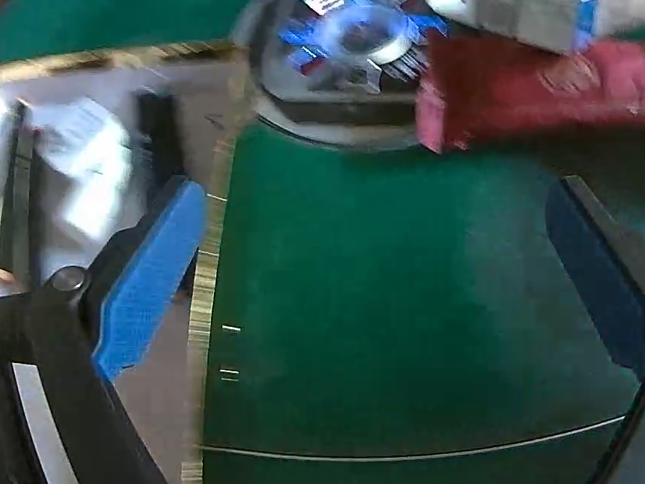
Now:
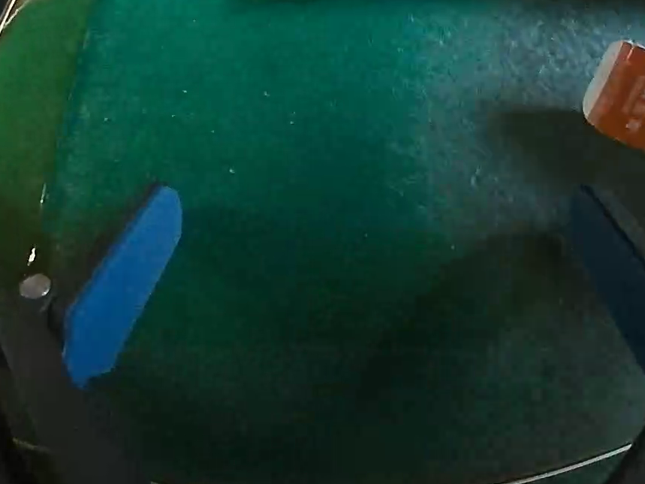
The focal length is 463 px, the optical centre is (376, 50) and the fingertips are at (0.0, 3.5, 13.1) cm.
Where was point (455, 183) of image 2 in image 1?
[502, 294]
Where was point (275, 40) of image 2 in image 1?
[378, 200]
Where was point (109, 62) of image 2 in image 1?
[266, 216]
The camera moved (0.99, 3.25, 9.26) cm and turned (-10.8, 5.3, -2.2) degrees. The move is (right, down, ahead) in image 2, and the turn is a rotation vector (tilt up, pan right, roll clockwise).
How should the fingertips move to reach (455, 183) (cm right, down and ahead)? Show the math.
Match in image 1: (502, 294)
Lens distortion: too large to triangulate
Estimated depth ~ 11.9 cm
Right of the camera ~ 2.1 cm
Down from the camera ~ 3.6 cm
From the fingertips = (right, down, depth) - fingertips = (2.1, 3.6, 11.9) - (0.0, 3.5, 13.1) = (2.1, 0.1, -1.2) cm
Between the fingers? maybe
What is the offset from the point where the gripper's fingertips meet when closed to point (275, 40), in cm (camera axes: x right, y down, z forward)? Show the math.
Match in image 1: (378, 200)
Lens distortion: too large to triangulate
Estimated depth ~ 14.5 cm
Right of the camera = (x - centre x) * depth / focal length = (275 - 376) * 14.5 / 463 = -3.2 cm
Down from the camera = (y - centre y) * depth / focal length = (40 - 50) * 14.5 / 463 = -0.3 cm
From the fingertips = (right, down, depth) - fingertips = (-3.2, -0.3, 14.5) - (0.0, 3.5, 13.1) = (-3.2, -3.8, 1.4) cm
Between the fingers? no
